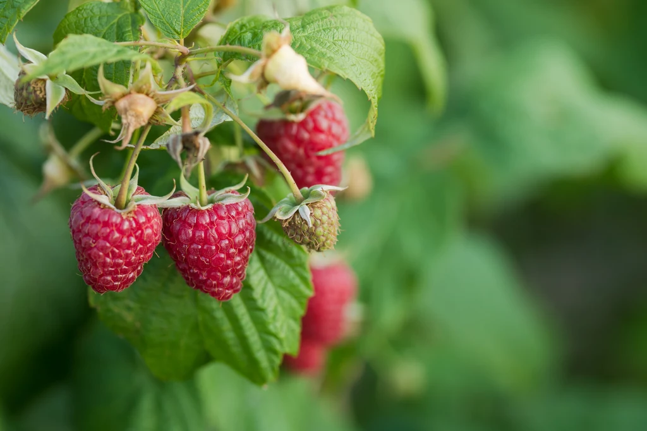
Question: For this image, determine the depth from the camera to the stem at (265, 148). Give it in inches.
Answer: roughly 7.8 inches

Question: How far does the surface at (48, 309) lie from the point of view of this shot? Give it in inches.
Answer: roughly 11.4 inches

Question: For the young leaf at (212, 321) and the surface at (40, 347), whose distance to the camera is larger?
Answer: the surface at (40, 347)

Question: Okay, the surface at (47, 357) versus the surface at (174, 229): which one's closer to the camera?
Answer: the surface at (174, 229)

